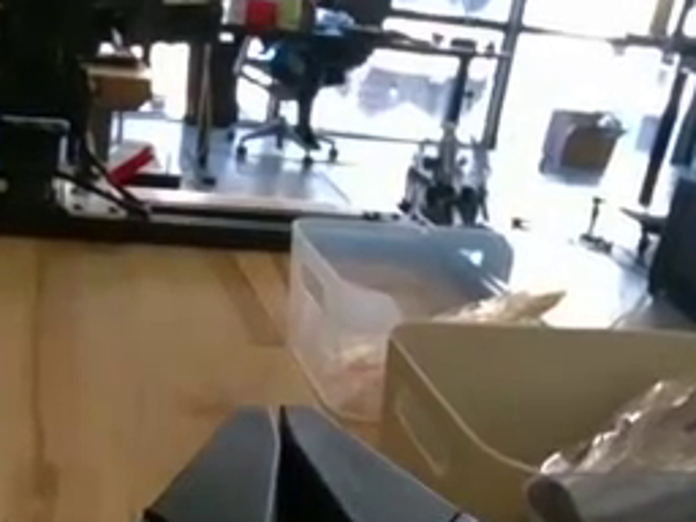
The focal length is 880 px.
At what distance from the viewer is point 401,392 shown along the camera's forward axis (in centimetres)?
41.0

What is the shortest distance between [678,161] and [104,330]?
461.2 centimetres

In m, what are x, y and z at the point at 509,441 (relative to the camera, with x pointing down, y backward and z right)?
(0.099, -0.496, 0.086)

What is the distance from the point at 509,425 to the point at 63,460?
0.784ft

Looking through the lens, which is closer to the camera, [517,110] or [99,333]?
[99,333]

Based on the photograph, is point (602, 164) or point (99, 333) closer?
point (99, 333)

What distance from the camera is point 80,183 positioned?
2.502ft

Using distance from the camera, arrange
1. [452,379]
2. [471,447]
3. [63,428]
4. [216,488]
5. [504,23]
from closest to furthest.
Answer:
[216,488], [471,447], [63,428], [452,379], [504,23]

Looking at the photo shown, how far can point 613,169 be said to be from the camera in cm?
537.8

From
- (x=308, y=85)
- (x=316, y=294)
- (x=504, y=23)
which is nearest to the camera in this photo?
(x=316, y=294)

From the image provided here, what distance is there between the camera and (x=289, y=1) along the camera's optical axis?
4.368 metres

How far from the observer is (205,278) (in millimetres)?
693

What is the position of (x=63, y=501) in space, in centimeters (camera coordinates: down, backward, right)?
(10.9, -38.1, -12.8)

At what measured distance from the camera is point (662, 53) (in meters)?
4.533

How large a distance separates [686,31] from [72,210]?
4.315m

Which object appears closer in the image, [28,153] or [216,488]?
[216,488]

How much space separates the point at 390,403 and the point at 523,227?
13.675 ft

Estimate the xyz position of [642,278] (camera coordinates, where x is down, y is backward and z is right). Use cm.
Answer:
(8.3, -406.3, 125.3)

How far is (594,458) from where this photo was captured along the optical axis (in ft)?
1.353

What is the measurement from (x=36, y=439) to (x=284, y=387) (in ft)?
0.522

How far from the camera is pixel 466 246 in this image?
703mm

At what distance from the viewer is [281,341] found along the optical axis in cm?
59.9
